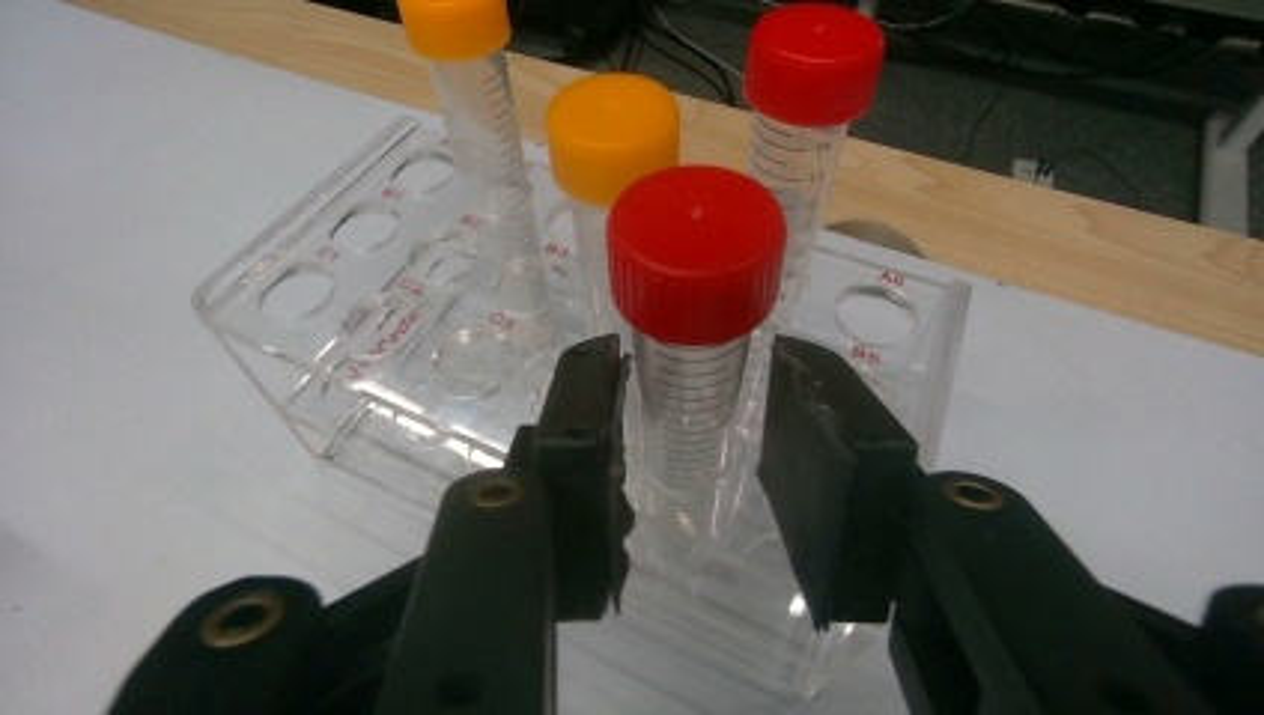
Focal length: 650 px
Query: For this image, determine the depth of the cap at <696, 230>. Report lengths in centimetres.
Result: The z-distance from the camera to the cap at <696, 230> is 7.3 cm.
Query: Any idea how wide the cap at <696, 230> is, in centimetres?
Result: The physical width of the cap at <696, 230> comes out to 1.9 cm.
